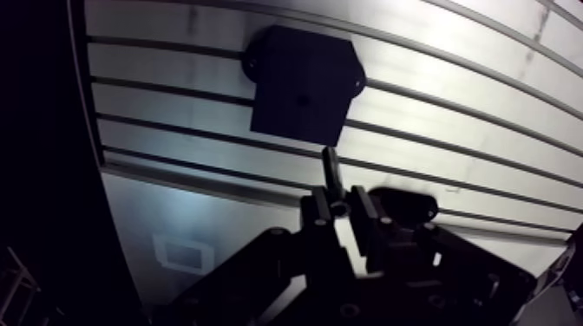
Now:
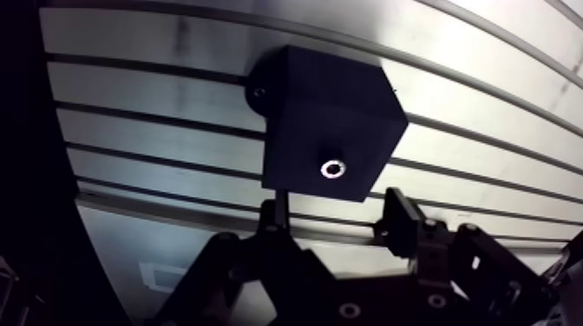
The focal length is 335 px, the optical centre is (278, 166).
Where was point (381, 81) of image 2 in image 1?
[347, 50]
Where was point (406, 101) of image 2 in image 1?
[376, 70]
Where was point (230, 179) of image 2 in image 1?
[233, 146]
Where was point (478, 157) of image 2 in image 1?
[454, 126]
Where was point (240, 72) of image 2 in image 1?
[239, 48]
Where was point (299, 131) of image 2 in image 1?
[274, 79]
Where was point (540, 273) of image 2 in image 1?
[543, 267]
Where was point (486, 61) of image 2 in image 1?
[444, 33]
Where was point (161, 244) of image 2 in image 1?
[173, 212]
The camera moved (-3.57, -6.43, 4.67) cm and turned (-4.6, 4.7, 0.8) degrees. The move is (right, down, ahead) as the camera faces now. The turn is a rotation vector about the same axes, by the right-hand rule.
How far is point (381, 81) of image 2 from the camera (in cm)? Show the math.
In image 1: (347, 50)
Lens distortion: too large to triangulate
Estimated depth ≈ 21.4 cm
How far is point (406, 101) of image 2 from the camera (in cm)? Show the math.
In image 1: (376, 70)
Lens distortion: too large to triangulate
Estimated depth ≈ 25.2 cm
